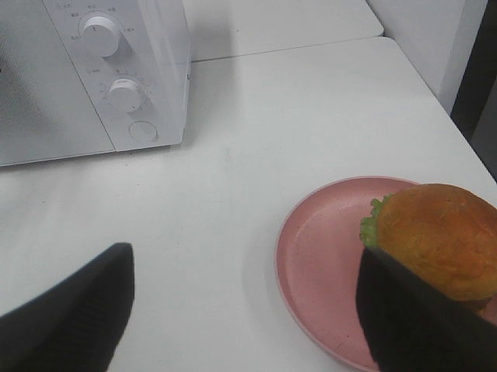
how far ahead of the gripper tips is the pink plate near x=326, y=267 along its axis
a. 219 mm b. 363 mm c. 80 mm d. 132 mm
a
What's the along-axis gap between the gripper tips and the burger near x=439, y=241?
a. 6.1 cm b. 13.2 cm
b
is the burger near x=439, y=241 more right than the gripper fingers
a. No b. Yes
b
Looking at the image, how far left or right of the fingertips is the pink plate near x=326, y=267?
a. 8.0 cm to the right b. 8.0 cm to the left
a
